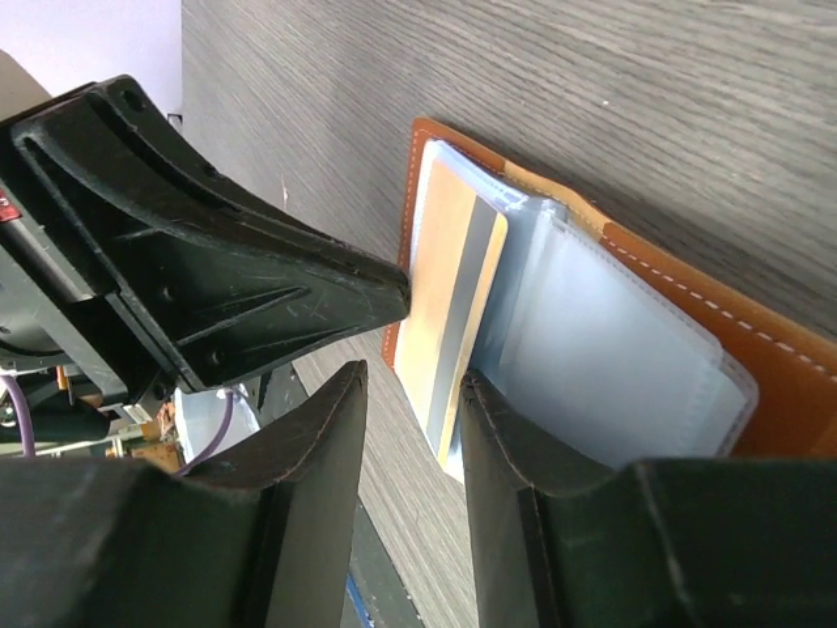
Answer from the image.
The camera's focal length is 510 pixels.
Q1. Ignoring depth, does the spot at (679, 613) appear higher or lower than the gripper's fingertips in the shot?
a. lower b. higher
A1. a.

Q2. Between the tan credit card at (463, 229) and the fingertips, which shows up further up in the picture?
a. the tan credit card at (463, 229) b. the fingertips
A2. a.

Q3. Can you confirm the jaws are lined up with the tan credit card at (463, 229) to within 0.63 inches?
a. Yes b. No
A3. b.

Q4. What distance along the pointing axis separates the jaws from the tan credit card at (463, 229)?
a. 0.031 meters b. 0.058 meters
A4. a.

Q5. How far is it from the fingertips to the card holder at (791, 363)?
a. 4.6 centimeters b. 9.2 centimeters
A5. b.

